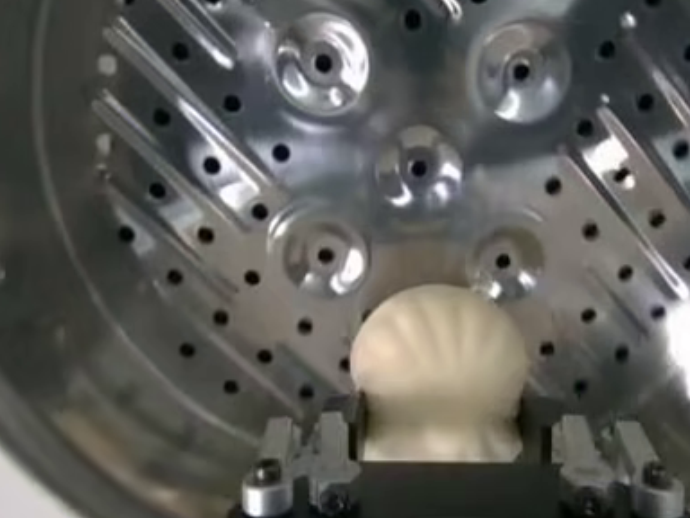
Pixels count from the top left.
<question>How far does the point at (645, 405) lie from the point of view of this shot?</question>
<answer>approx. 23.4 centimeters</answer>
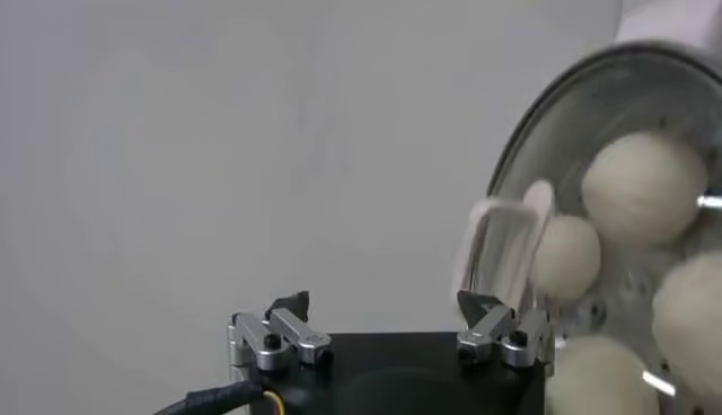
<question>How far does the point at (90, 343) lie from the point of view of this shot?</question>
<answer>approx. 59.9 centimeters</answer>
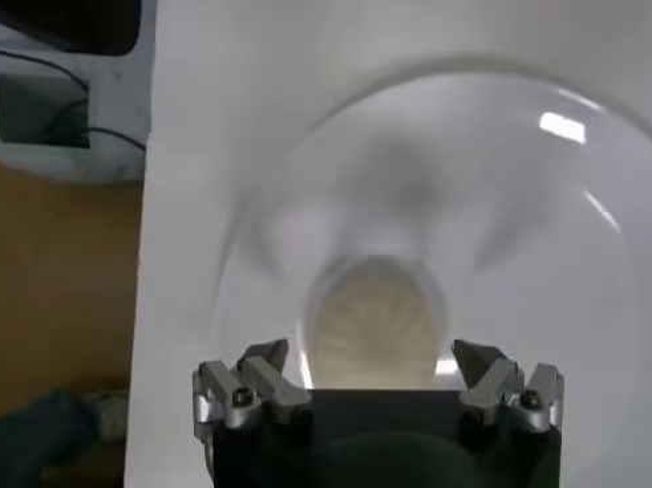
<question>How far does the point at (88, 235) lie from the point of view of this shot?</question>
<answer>approx. 111.0 centimeters</answer>
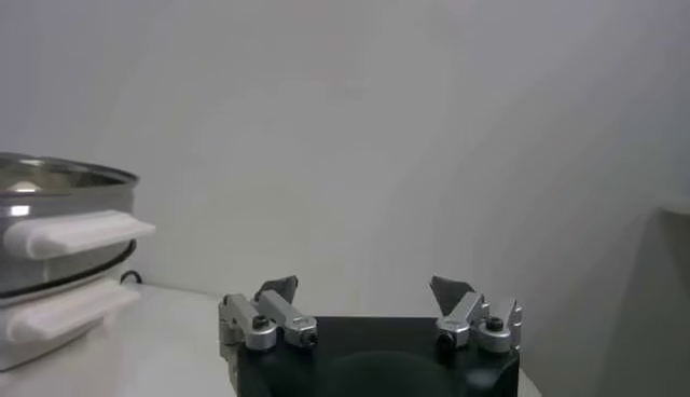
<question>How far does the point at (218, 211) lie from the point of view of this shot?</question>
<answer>approx. 61.1 centimeters</answer>
